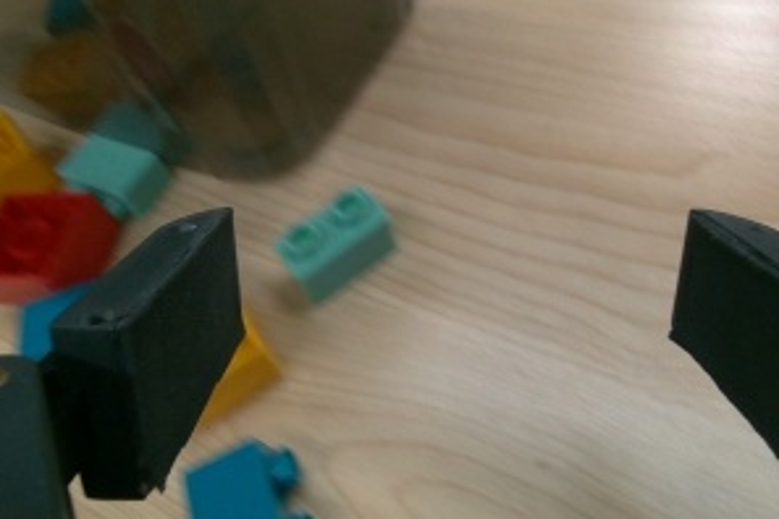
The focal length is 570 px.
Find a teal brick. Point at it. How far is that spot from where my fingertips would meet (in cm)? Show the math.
Where the fingertips would meet: pixel (455, 237), depth ≈ 11.2 cm
Teal brick: pixel (339, 242), depth ≈ 16.0 cm
Ahead = object depth - fingertip depth = 16.0 - 11.2 = 4.8 cm
Right of the fingertips ≈ -2.9 cm
Down from the fingertips ≈ 0.4 cm
Total distance = √(ahead² + right² + down²) = √(4.8² + (-2.9)² + 0.4²) = 5.6 cm
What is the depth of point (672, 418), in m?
0.140
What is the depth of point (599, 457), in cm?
13.7
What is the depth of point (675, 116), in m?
0.193
